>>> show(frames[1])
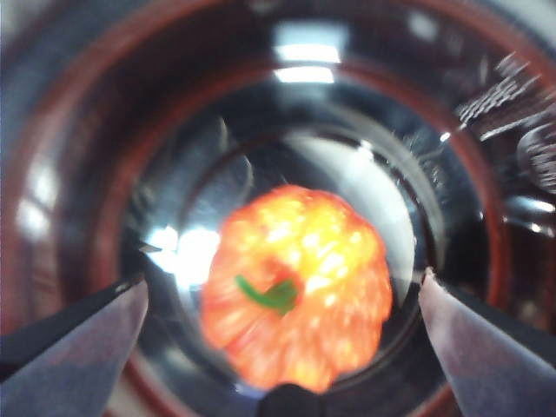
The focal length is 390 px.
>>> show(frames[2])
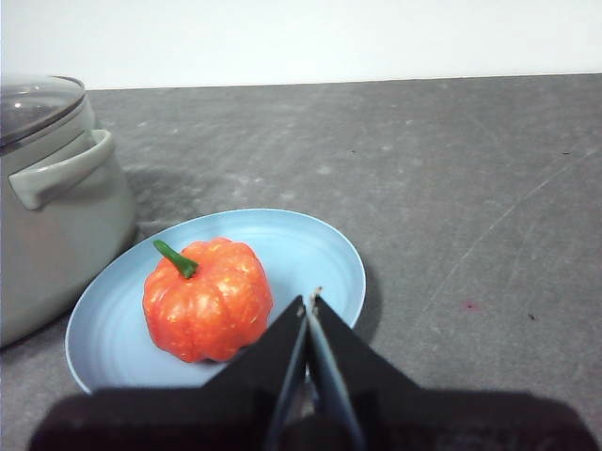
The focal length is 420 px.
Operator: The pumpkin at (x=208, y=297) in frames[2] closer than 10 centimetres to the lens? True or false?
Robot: false
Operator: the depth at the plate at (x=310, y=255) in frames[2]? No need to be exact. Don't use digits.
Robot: thirty-four centimetres
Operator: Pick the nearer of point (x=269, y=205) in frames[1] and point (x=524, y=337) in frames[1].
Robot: point (x=524, y=337) in frames[1]
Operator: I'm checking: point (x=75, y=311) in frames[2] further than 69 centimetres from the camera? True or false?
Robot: false
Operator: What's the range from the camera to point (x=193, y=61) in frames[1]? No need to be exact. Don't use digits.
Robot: sixteen centimetres
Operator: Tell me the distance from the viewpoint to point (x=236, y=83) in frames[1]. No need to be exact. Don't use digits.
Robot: nineteen centimetres
